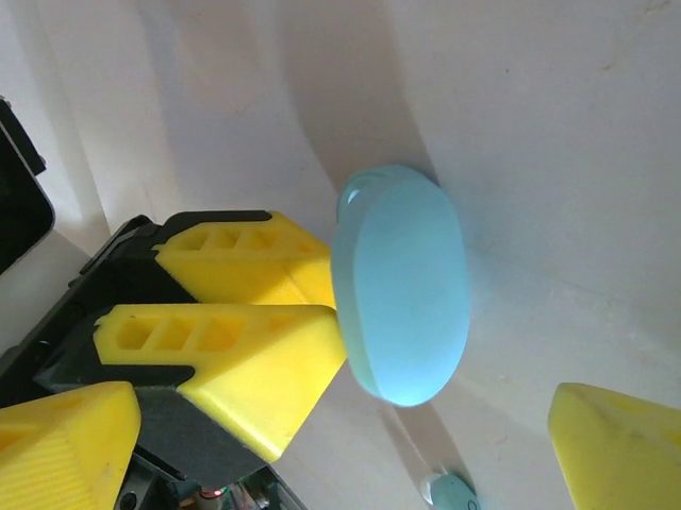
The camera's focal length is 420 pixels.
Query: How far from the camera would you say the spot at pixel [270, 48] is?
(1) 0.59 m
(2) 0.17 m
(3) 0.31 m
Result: (2) 0.17 m
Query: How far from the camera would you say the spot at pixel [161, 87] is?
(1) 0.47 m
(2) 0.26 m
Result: (2) 0.26 m
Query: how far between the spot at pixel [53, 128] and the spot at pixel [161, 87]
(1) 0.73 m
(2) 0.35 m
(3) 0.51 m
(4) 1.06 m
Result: (2) 0.35 m
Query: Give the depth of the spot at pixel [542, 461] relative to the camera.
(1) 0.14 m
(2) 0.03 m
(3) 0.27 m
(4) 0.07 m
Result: (1) 0.14 m
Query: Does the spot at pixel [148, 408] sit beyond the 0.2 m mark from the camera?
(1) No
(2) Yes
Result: (1) No
